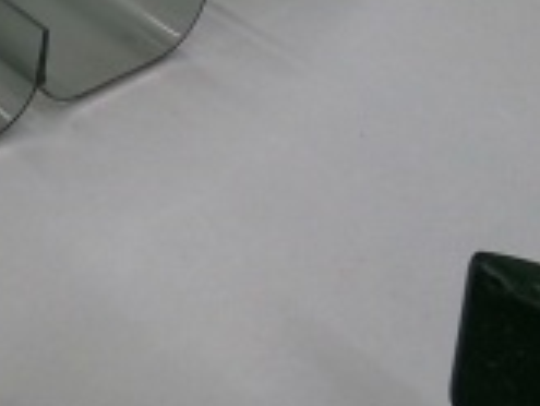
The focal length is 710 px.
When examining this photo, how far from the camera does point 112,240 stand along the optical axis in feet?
0.49

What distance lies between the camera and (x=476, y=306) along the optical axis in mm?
96

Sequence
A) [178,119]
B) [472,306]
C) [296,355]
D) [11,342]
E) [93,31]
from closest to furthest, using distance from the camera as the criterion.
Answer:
1. [472,306]
2. [11,342]
3. [296,355]
4. [93,31]
5. [178,119]

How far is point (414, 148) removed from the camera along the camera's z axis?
20.8cm

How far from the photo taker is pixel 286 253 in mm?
164

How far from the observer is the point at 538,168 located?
0.718ft

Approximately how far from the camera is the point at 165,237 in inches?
6.09

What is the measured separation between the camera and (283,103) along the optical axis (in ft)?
0.67

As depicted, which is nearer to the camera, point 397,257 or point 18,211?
point 18,211

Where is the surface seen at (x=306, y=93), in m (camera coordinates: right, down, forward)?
(0.009, -0.031, 0.211)

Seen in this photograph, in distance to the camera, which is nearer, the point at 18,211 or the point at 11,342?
the point at 11,342

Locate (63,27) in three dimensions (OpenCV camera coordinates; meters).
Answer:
(-0.046, -0.039, 0.155)

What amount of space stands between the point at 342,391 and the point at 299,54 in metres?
0.12

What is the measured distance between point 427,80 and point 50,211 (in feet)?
0.44

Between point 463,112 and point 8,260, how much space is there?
0.479 feet

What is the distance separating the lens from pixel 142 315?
0.14m

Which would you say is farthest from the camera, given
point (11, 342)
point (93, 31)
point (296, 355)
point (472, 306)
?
point (93, 31)

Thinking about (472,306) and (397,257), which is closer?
(472,306)

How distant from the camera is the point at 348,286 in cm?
16.3

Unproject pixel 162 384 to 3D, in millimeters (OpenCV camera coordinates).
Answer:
(-20, 34, 129)

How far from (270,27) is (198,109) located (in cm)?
5.4

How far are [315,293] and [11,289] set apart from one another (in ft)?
0.21

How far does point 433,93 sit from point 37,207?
0.433 ft
